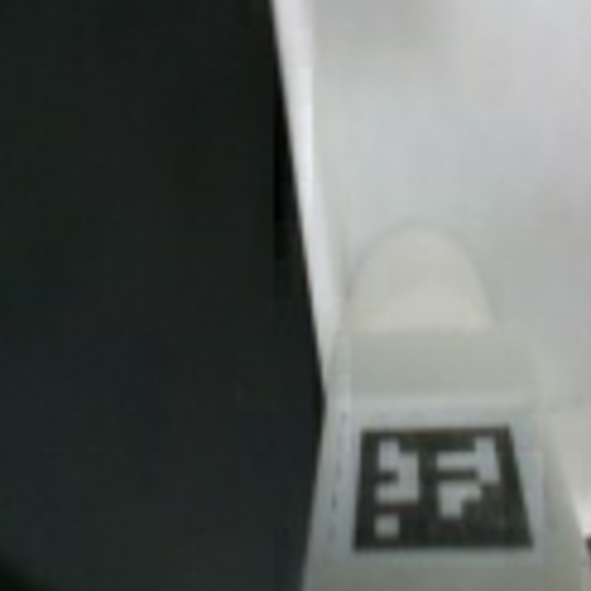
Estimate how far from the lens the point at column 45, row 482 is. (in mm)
about 171 mm

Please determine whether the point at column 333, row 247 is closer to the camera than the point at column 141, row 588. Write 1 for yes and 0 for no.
1

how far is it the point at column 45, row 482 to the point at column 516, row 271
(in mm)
about 103 mm

